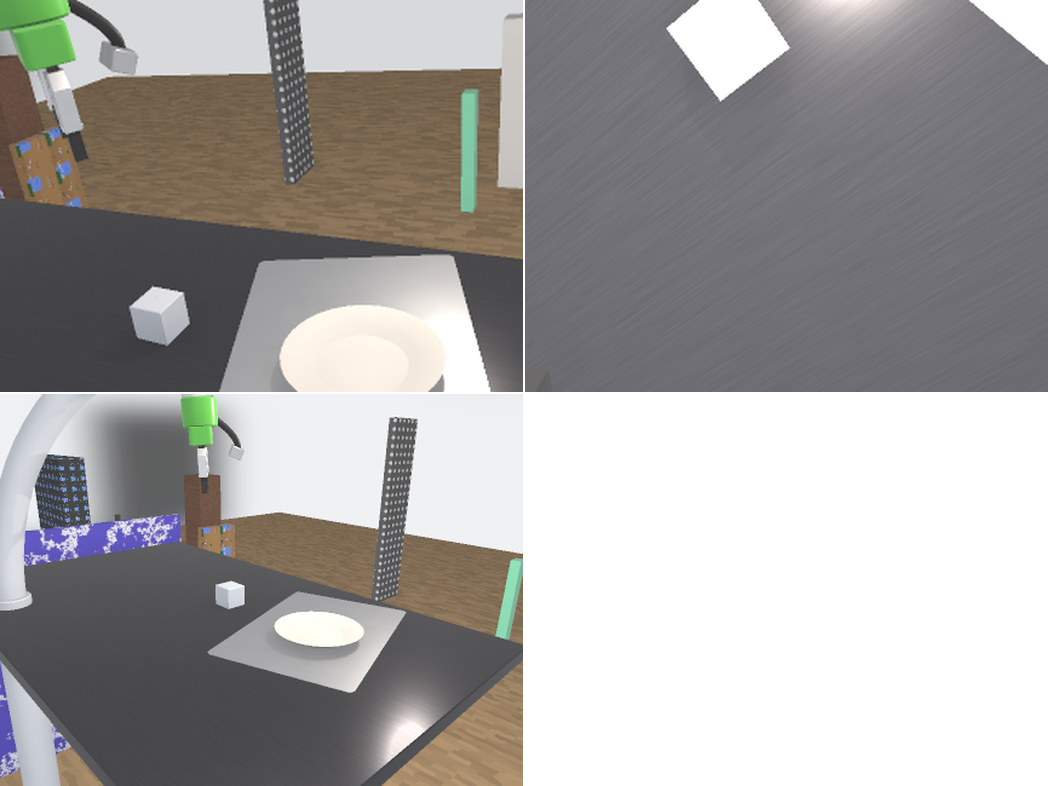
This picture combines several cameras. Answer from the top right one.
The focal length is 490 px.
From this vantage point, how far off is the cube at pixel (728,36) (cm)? Around 28.1 centimetres.
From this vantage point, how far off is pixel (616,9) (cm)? Around 31.9 centimetres.
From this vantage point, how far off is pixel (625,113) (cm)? Around 34.1 centimetres.
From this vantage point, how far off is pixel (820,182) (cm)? Around 36.3 centimetres.
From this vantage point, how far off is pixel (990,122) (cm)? Around 35.4 centimetres.
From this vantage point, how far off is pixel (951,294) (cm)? Around 39.8 centimetres.
